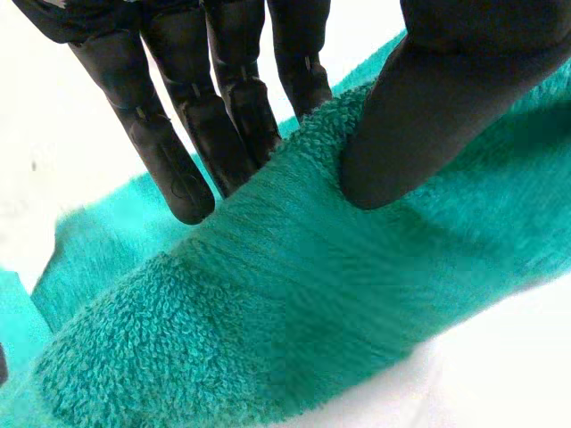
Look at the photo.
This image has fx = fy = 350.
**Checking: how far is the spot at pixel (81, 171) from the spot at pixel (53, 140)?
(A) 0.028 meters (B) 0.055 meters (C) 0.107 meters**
B

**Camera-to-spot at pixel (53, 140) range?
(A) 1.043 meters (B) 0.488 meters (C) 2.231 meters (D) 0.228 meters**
B

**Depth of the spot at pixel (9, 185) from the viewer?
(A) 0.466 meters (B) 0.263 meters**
A

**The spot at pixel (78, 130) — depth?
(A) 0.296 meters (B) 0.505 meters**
B

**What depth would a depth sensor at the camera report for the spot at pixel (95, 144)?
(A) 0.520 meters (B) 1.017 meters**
A

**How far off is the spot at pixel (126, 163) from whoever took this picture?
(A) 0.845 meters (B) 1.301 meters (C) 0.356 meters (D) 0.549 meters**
D

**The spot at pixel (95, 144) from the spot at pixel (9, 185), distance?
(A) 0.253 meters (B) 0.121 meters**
B

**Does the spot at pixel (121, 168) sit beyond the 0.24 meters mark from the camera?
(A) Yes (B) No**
A

